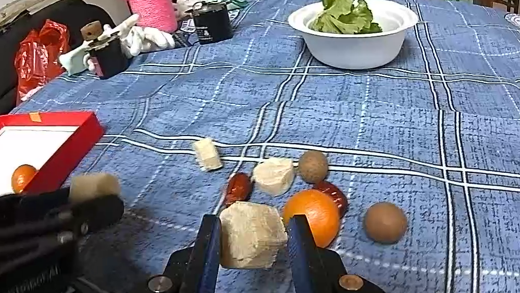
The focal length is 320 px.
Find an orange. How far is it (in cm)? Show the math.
Pixel: (316, 205)
Endpoints: (289, 198), (337, 231)
Size in the image = √((337 - 289)² + (231 - 198)²) = 58 px
Real size ≈ 3.2 cm
Distance = focal length × real size / size in the image = 320 × 3.2 / 58 = 17.7 cm
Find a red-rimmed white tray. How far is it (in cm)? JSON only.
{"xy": [46, 140], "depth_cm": 33.6}
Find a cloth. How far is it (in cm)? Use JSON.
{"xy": [512, 161], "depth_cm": 18.2}
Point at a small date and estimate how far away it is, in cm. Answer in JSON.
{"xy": [239, 187], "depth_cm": 20.8}
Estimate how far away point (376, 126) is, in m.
0.247
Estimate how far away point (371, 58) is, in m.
0.304
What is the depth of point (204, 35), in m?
0.462
